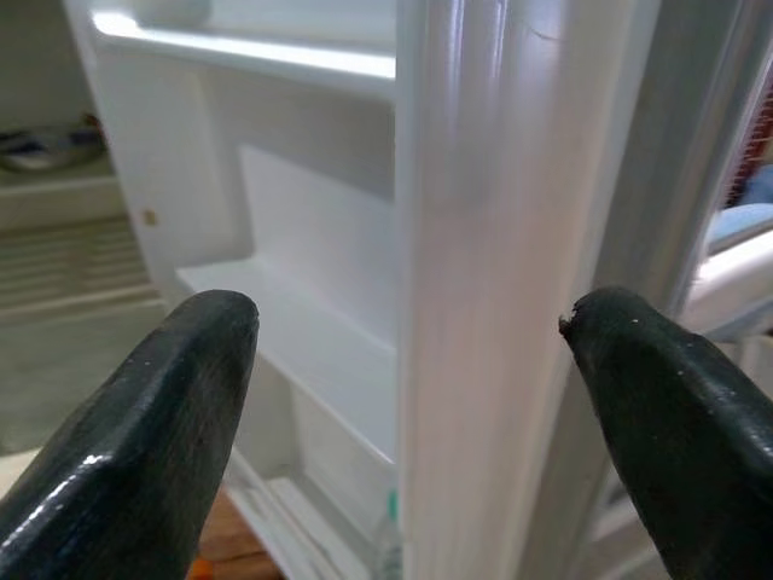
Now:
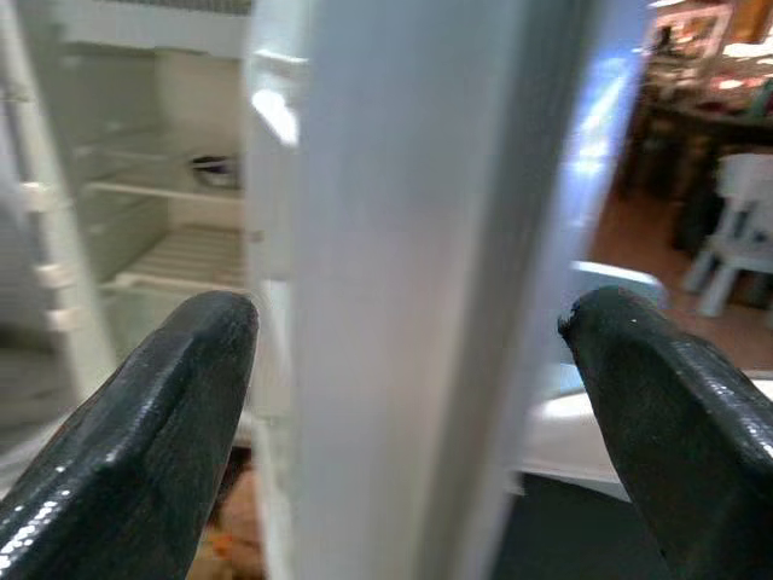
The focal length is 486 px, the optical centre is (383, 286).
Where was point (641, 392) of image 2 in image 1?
on the gripper
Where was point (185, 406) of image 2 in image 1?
on the gripper
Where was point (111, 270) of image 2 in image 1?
out of view
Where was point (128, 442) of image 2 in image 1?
on the gripper
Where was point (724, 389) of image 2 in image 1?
on the gripper
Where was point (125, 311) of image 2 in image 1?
out of view
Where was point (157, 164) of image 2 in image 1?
out of view
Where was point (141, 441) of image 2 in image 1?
on the gripper
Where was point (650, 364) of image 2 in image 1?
on the gripper
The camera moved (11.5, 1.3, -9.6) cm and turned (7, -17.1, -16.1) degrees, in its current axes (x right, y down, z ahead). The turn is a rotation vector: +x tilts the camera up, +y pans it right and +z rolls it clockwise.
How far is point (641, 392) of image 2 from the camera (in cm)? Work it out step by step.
In image 1: it moves with the camera, so can't triangulate
Depth ≈ 7.6 cm
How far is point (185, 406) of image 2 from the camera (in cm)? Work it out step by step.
In image 1: it moves with the camera, so can't triangulate
Depth ≈ 6.7 cm
